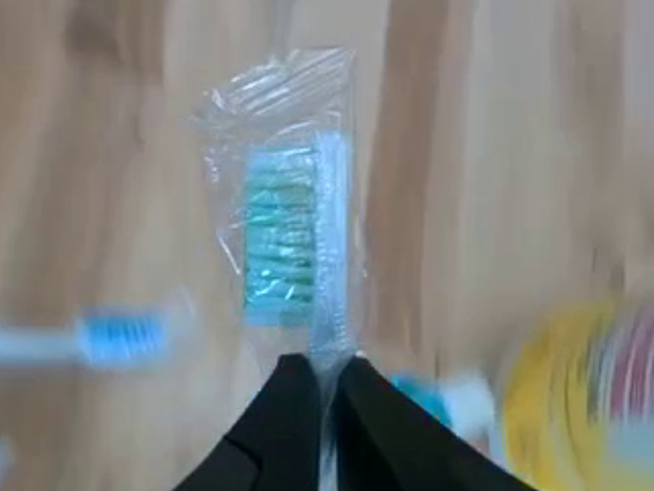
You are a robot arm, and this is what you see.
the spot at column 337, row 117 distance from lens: 28 cm
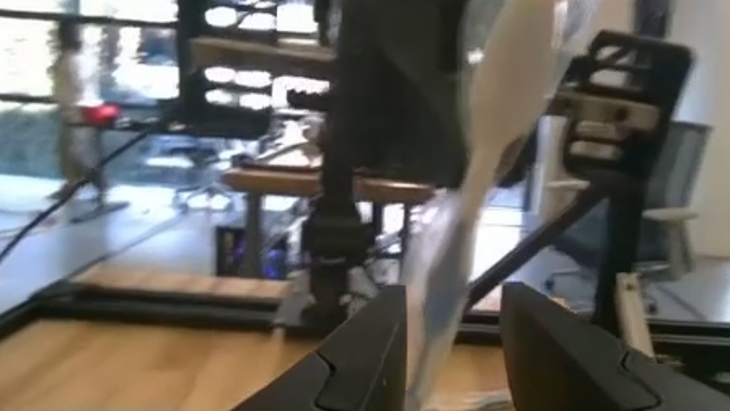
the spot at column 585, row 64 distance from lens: 19 cm
